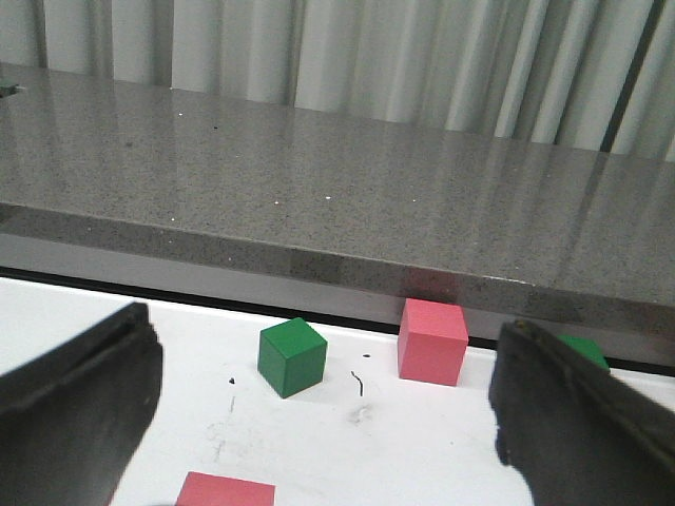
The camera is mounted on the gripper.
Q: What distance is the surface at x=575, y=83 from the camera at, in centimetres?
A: 111.3 centimetres
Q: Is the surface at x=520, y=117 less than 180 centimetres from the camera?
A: yes
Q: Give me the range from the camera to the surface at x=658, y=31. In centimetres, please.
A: 102.0 centimetres
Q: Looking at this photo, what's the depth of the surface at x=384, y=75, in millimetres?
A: 1114 millimetres
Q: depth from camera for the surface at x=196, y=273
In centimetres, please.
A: 59.0 centimetres
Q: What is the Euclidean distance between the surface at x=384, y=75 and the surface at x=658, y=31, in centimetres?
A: 54.0 centimetres
